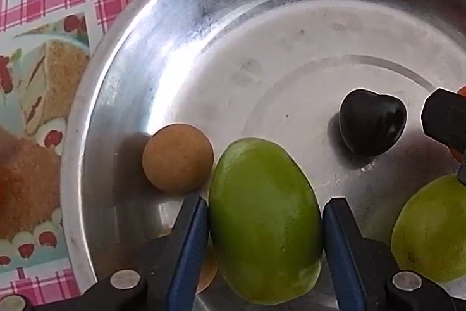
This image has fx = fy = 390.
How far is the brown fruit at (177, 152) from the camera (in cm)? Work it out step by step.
True size: about 2.6 cm
Edges: (177, 123), (177, 195)
Apparent size = 195 - 123 = 72 px
Distance = focal length * true size / apparent size = 390 * 2.6 / 72 = 14.1 cm
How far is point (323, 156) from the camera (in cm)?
16.1
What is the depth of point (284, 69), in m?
0.175
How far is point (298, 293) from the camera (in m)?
0.114
